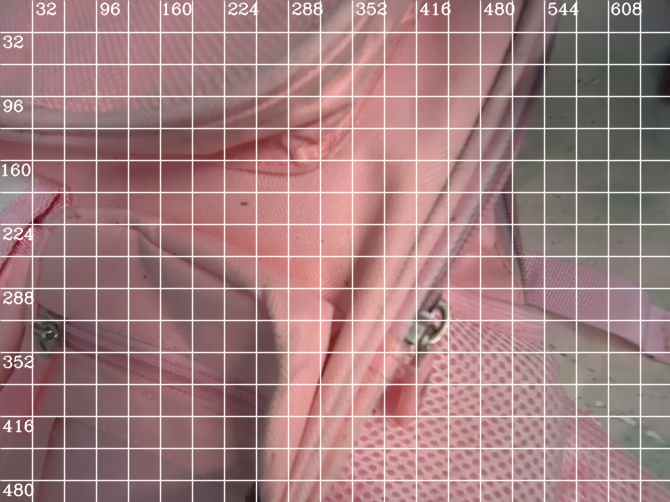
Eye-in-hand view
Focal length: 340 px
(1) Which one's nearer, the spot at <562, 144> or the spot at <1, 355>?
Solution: spot at <1, 355>
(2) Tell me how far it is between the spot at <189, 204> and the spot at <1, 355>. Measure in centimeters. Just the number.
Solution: 9.3
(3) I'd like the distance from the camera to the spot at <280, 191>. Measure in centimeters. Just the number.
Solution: 8.8
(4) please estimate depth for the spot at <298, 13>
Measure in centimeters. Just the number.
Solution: 8.4
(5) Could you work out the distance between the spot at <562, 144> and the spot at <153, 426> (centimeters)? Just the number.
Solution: 28.0
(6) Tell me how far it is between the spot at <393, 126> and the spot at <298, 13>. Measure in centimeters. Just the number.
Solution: 3.2
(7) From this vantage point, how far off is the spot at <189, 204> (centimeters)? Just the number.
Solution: 9.5
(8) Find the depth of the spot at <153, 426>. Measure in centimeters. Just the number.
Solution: 8.6
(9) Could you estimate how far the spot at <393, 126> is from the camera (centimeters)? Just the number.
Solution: 8.7
